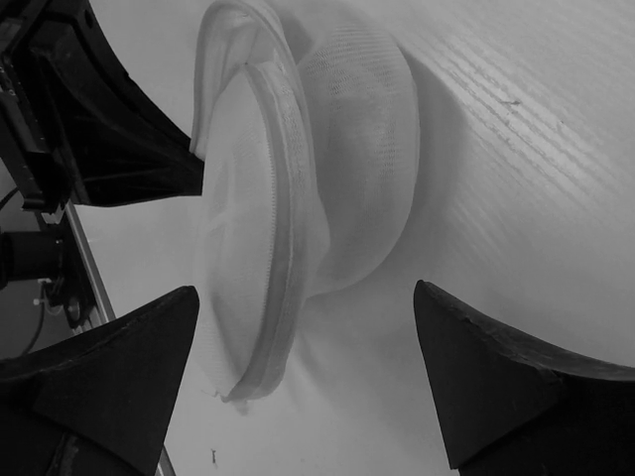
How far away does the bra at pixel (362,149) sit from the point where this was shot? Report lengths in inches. The z-distance from the camera to the bra at pixel (362,149) is 6.9 inches.
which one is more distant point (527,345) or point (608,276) Of point (527,345) and point (608,276), the one with the larger depth is point (608,276).
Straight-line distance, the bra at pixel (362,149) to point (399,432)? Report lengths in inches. The real-world distance between the bra at pixel (362,149) and point (399,432) is approximately 6.4 inches.
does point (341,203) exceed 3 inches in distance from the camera yes
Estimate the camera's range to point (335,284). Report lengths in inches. Relative to the camera, point (335,284) sits at a depth of 7.8 inches.
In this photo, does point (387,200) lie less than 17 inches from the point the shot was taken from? yes
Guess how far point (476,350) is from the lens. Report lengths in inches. Along the camera's viewing axis, point (476,350) is 3.6 inches out.
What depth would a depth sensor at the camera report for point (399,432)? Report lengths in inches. Point (399,432) sits 8.9 inches from the camera.
